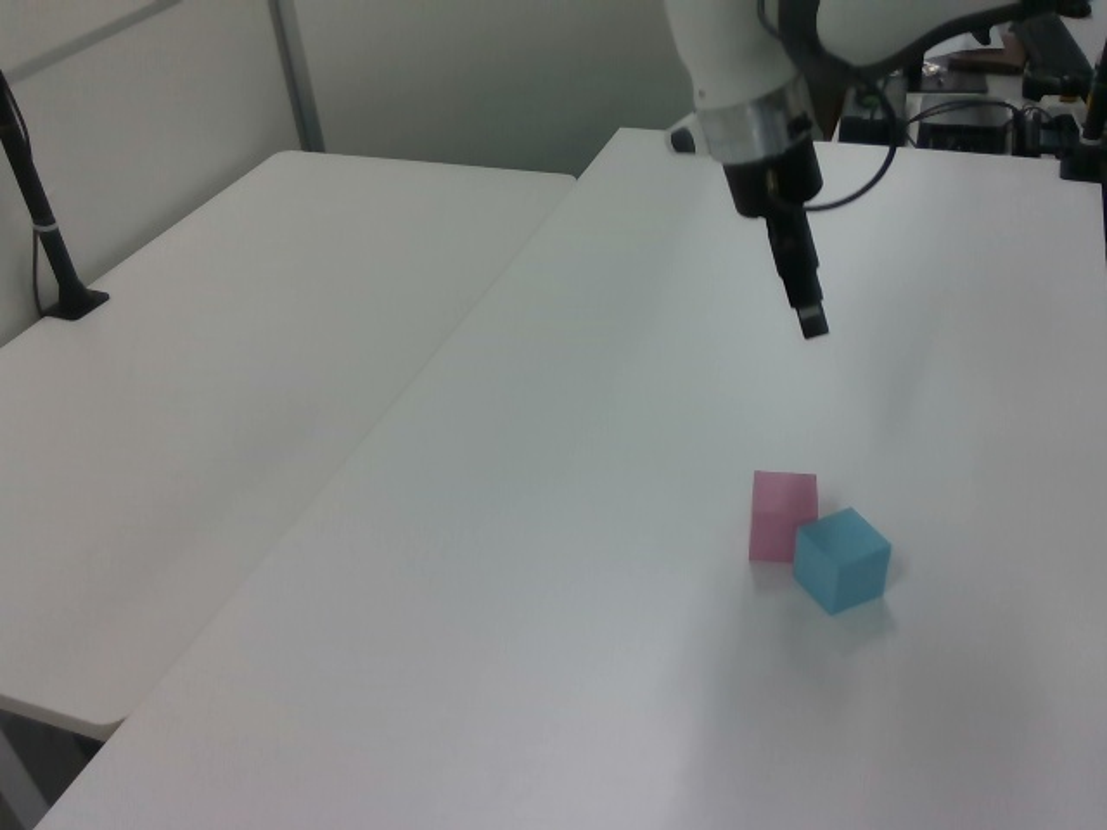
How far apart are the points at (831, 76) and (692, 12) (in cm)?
12.5
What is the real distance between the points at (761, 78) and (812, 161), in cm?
9.2
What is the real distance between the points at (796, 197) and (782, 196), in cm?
1.2
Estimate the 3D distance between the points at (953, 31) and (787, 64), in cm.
14.1
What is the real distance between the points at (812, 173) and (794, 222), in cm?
4.1
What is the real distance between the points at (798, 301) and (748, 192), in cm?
9.9
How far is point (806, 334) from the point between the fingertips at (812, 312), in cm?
5.0
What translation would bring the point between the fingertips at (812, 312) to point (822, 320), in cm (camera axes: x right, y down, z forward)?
-0.4, 1.2, -5.1
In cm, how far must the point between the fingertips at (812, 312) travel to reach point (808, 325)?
5.9
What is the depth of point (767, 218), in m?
0.876
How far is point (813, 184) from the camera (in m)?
0.869
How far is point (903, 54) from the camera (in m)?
0.714
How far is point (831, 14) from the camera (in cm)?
69.5
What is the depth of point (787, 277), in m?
0.864
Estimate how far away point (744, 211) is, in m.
0.887
